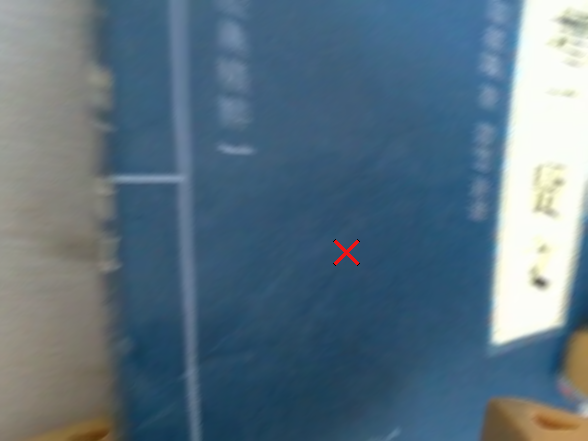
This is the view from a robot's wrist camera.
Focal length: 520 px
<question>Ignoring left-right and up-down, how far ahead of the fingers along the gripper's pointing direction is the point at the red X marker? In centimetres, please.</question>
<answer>1.2 centimeters</answer>
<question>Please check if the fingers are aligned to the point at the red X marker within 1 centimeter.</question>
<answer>no</answer>
